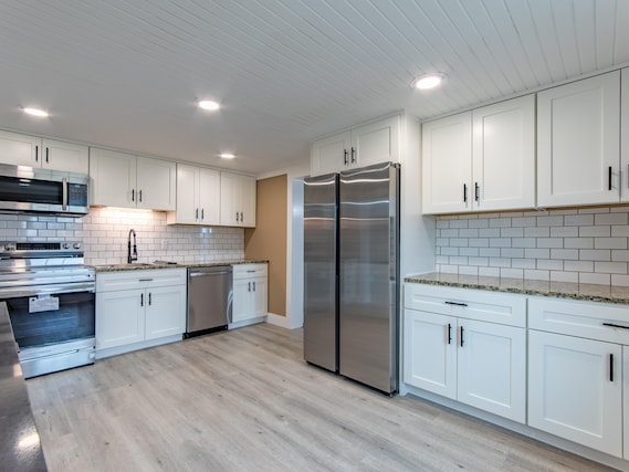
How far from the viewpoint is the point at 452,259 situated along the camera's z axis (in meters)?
3.09

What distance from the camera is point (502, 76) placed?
7.33ft

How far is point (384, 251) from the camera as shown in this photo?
269 cm

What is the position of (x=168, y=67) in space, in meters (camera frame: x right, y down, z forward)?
(-0.89, -1.02, 2.01)

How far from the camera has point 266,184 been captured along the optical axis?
5.02 metres

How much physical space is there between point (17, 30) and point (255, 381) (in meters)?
2.82

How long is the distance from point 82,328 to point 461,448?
3.35 meters

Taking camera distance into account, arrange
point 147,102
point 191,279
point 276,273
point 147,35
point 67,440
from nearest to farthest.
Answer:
point 147,35 < point 67,440 < point 147,102 < point 191,279 < point 276,273

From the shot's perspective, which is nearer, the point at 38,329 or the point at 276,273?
the point at 38,329

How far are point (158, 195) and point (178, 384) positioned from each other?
89.4 inches

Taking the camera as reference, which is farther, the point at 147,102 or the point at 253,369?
the point at 253,369

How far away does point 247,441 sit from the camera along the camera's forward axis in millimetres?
2069

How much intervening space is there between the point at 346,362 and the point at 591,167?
2.27m

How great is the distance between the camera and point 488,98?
8.41 feet

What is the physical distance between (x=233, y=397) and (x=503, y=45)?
2.95 metres

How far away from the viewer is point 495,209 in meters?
2.57

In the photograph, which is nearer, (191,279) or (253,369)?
(253,369)

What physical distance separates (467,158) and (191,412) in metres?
2.83

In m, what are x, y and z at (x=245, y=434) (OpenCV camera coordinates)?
(-0.44, 1.28, 2.14)

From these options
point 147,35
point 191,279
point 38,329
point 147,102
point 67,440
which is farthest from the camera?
point 191,279

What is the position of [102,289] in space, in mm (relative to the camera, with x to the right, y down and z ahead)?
(-2174, 543, 3338)

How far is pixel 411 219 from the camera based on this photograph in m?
2.84

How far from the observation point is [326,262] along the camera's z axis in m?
3.13
